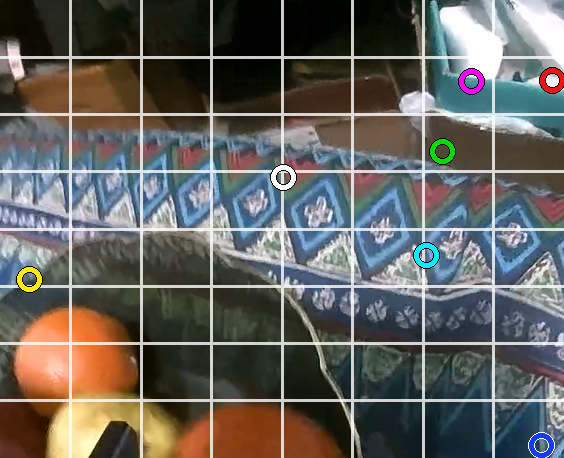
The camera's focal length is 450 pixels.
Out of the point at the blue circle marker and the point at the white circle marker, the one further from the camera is the point at the white circle marker.
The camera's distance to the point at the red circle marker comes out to 323 mm.
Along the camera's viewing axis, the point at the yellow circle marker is 221 mm out.
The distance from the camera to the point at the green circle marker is 370 mm.
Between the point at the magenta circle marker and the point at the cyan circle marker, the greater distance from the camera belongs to the point at the magenta circle marker.
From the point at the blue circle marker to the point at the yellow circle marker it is 262 mm.
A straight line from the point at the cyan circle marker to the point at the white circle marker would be 88 mm long.
